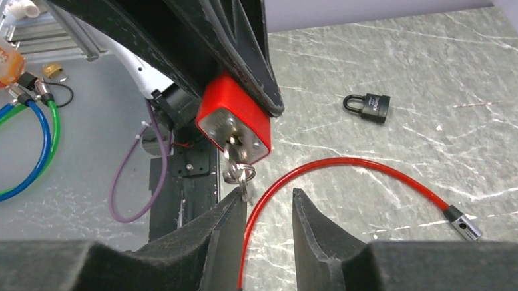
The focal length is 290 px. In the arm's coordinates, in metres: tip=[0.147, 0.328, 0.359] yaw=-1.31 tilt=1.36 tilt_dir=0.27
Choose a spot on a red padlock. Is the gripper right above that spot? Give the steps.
Red padlock: at (231, 116)
Going straight down, the gripper lands at: (288, 274)
Error right in the picture ≈ -0.010 m
Error up in the picture ≈ 0.015 m
Picture right, in the arm's axes = (cos(yaw), sin(yaw)) = (cos(-1.31), sin(-1.31)) = (0.258, -0.966)
Picture up, in the arm's axes = (-sin(yaw), cos(yaw)) = (0.966, 0.258)
Move = error right × picture right + error up × picture up = -0.010 × (0.258, -0.966) + 0.015 × (0.966, 0.258) = (0.012, 0.014) m
New position = tip + move = (0.147, 0.328) + (0.012, 0.014) = (0.159, 0.342) m
Distance to move = √(0.012² + 0.014²) = 0.018 m
Lined up (within 0.02 m)? 0.018 < 0.02, so yes
